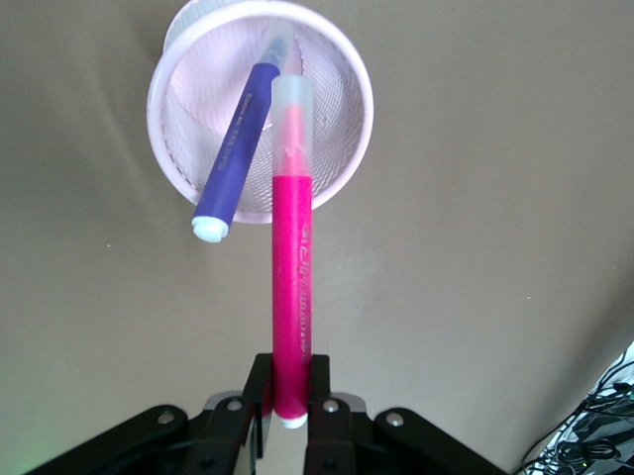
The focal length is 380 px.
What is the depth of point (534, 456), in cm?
97.4
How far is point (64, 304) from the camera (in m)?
0.288
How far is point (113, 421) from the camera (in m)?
0.386
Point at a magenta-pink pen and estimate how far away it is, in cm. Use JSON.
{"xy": [291, 106], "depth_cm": 13.2}
